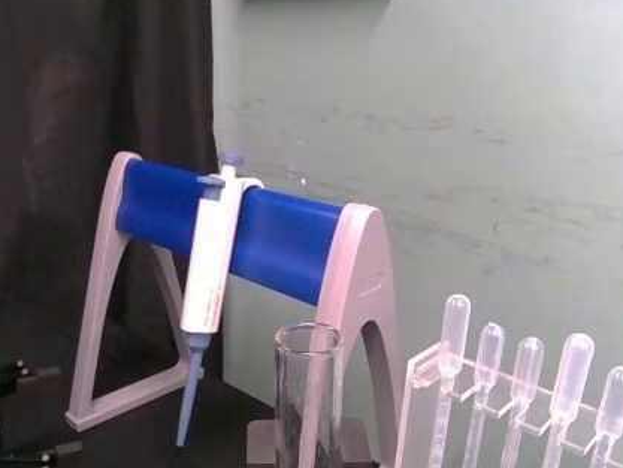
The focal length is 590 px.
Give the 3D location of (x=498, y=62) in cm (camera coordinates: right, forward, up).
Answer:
(21.5, 70.8, 19.9)

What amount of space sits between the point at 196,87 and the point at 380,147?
317 mm

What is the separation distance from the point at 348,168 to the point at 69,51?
42.9 cm

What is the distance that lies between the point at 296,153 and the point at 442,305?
0.319 meters

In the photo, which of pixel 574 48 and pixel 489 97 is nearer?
pixel 574 48

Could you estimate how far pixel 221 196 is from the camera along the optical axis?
1.401 ft

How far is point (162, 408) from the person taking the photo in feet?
2.037

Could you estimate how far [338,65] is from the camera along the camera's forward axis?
843 mm

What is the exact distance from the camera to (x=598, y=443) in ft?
1.043

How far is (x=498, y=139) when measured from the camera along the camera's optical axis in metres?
0.726

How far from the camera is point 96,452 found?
1.784ft

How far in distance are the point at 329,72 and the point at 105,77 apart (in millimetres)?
329

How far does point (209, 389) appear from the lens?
658 mm

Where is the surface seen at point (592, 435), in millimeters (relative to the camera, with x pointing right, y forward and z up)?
(148, 319, -107)

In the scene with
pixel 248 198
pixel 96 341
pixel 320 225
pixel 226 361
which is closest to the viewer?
pixel 320 225

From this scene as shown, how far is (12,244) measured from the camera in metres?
0.819

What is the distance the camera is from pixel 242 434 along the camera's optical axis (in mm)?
585

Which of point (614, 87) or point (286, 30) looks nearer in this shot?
point (614, 87)

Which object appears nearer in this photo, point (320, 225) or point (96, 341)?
point (320, 225)

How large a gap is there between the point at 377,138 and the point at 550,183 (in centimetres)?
23.6

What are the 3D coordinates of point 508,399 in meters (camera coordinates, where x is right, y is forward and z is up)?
(0.114, 0.350, -0.097)

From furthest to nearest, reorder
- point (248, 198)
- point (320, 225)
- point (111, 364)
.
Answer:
1. point (111, 364)
2. point (248, 198)
3. point (320, 225)

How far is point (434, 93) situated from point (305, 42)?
0.218m
